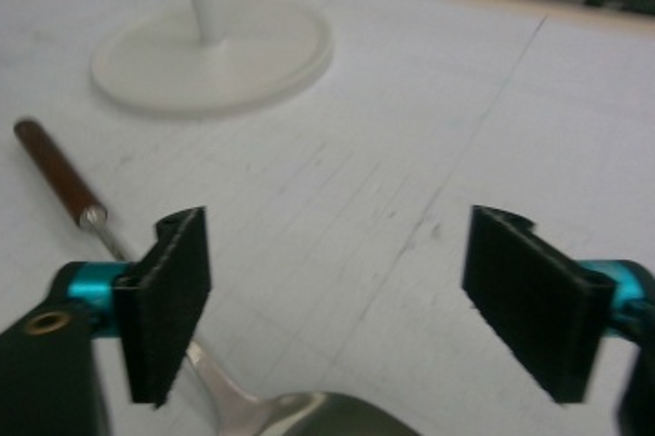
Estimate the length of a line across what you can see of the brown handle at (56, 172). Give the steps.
Actual span ≈ 1.7 cm
Edge pixels: (46, 179), (70, 163)
Apparent span = sqrt((70 - 46)^2 + (179 - 163)^2) = 29 px
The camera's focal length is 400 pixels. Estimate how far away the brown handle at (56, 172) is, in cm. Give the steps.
Depth = focal length * actual span / apparent span = 400 * 1.7 / 29 = 23.4 cm
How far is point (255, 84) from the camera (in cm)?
29.4
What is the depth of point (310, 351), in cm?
16.9
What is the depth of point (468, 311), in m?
0.18
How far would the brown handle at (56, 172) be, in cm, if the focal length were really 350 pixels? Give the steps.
Depth = focal length * actual span / apparent span = 350 * 1.7 / 29 = 20.5 cm
